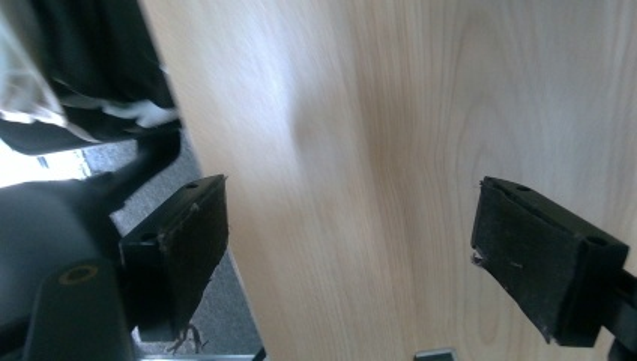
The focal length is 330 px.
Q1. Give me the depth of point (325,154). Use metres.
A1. 0.144 metres

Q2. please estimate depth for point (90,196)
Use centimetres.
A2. 17.3 centimetres

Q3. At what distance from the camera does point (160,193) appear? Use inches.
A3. 32.4 inches

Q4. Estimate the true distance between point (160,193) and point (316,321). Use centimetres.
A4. 75.7 centimetres

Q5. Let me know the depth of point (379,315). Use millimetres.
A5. 173 millimetres

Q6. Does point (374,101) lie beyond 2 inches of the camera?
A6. Yes

